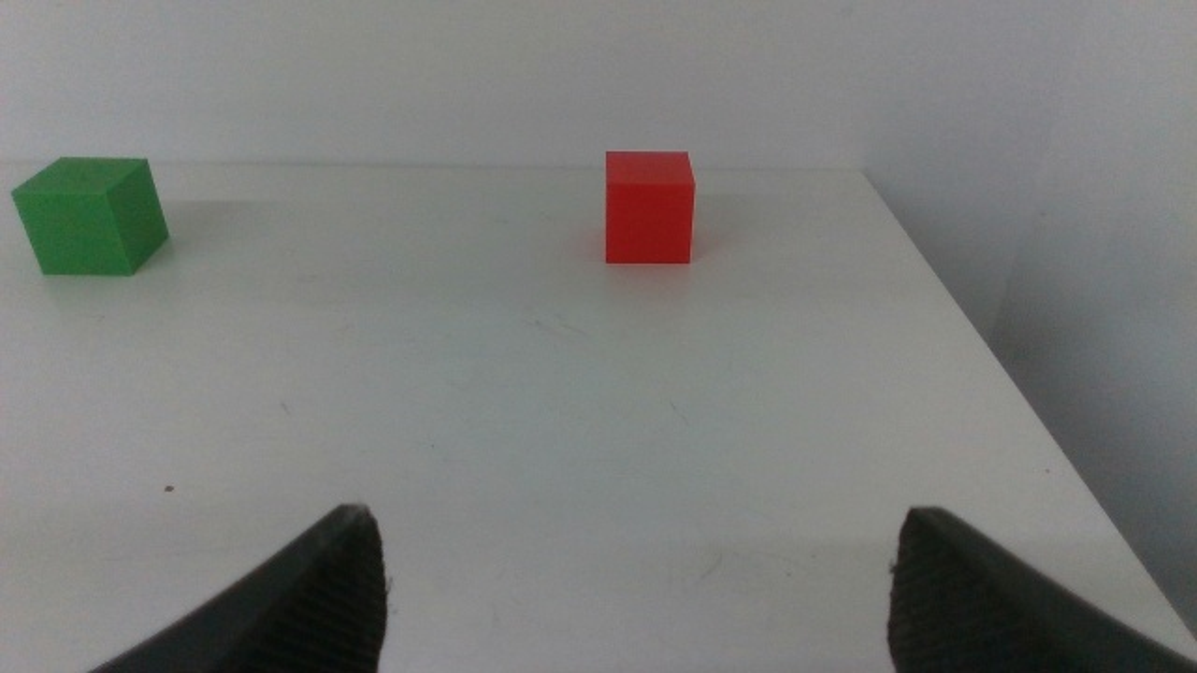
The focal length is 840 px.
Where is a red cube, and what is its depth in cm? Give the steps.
Location: (651, 206)
Endpoints: (649, 152), (649, 262)
Size in pixels = 262 - 152 = 110 px
Real size ≈ 6.8 cm
Distance from the camera = focal length · real size / size in pixels = 840 · 6.8 / 110 = 51.9 cm
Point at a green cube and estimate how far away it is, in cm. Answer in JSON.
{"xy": [88, 214], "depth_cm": 46.1}
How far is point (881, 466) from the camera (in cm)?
34.6
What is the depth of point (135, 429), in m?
0.363
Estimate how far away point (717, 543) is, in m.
0.310
